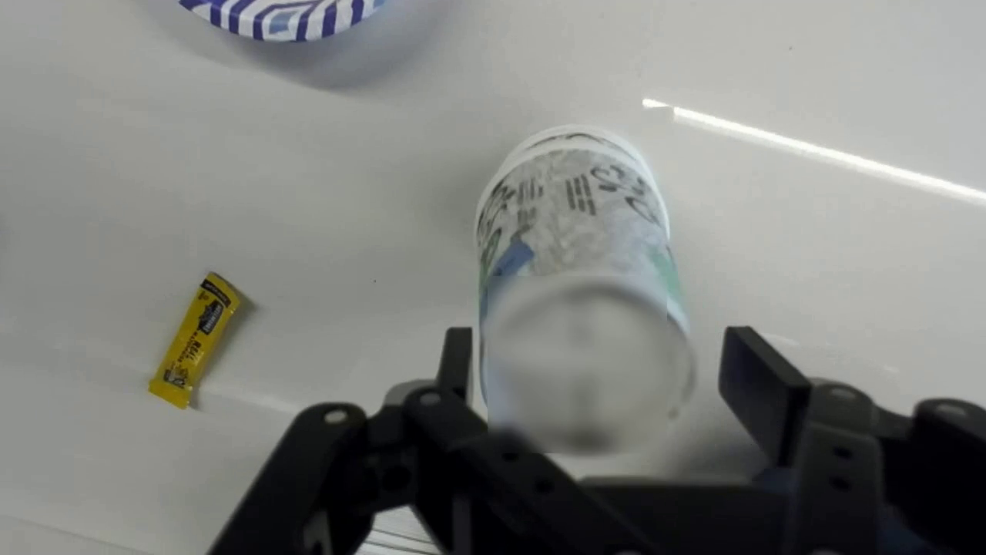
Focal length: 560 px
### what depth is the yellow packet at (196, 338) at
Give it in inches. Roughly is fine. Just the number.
14

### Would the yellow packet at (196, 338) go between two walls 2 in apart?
yep

